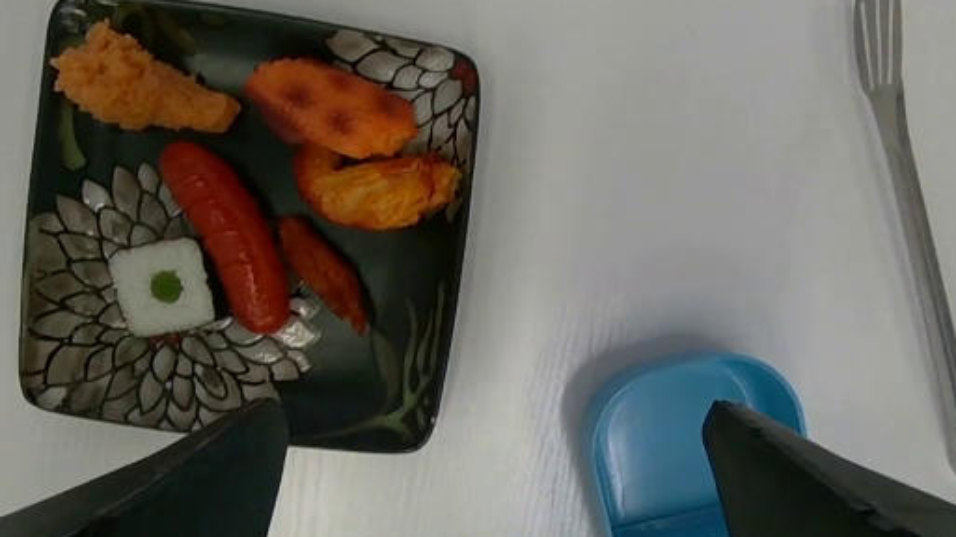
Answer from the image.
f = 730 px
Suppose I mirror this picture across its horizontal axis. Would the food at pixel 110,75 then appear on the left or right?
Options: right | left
left

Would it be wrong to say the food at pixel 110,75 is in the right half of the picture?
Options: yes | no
yes

